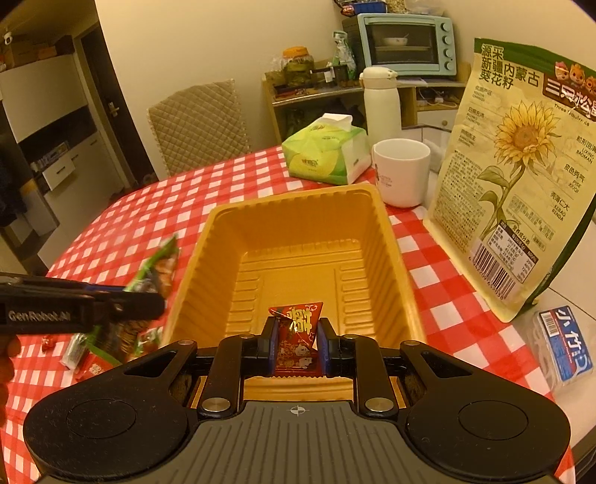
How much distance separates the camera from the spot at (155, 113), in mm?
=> 1028 mm.
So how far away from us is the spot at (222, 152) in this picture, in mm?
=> 1203 mm.
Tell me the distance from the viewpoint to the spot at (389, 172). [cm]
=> 35.4 cm.
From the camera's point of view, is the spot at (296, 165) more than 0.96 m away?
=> No.
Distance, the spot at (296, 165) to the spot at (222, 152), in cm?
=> 85.5 cm.
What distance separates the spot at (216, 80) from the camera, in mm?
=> 1132 mm.
